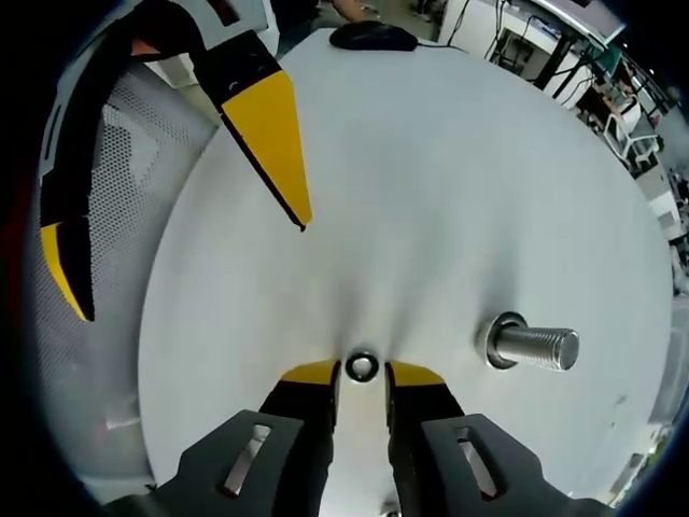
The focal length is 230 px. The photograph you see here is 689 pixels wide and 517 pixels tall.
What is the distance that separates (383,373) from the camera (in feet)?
0.39

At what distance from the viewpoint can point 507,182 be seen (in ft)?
0.47

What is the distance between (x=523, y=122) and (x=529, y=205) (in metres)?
0.12

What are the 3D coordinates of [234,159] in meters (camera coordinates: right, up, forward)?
(-0.095, 0.083, 0.154)

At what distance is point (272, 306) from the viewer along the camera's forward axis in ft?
0.42

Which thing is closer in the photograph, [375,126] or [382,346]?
[382,346]

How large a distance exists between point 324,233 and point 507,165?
0.16m

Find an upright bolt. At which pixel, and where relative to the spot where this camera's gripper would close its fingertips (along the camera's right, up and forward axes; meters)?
(528, 347), offset (0.078, 0.022, -0.047)

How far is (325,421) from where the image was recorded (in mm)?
66

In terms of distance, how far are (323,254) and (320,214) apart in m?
0.03

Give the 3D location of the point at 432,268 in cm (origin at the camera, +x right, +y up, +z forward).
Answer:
(4.8, -0.3, 13.2)

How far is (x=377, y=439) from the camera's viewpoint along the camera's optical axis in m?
0.11

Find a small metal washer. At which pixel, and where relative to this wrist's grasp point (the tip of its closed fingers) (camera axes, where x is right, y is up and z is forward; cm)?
(363, 367), offset (0.2, 0.3, -0.5)

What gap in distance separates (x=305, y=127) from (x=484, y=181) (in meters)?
0.15

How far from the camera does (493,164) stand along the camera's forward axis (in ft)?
0.49

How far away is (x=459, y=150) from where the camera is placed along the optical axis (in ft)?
0.49

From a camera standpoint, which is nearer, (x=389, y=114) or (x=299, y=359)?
(x=299, y=359)

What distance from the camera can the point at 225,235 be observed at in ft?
0.46
